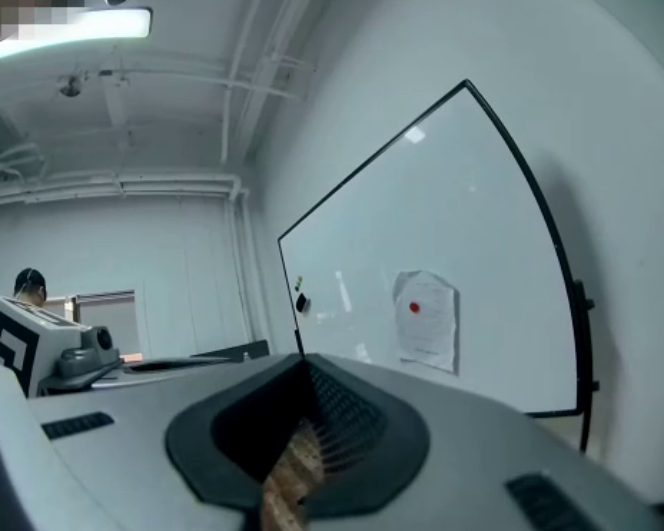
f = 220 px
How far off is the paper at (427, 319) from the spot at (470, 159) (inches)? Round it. That's roughly 18 in.
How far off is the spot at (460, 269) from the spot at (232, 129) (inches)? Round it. That's roughly 109 in.
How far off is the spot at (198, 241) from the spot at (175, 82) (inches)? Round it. That's roughly 68 in.
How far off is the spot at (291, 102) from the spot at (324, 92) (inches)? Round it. That's roughly 23 in.
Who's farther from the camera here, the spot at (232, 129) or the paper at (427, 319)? Looks like the spot at (232, 129).
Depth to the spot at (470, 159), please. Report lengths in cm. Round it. I'd say 47 cm.
